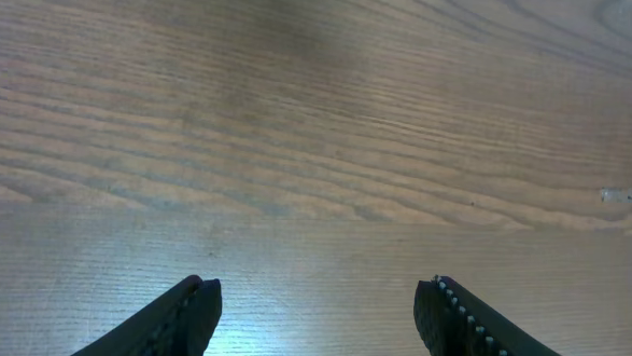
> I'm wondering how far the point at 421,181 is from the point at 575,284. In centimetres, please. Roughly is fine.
23
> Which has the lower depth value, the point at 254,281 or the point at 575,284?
point at 254,281
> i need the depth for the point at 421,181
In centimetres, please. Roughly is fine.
33
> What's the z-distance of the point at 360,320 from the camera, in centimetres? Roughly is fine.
31
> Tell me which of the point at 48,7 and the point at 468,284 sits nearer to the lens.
point at 48,7
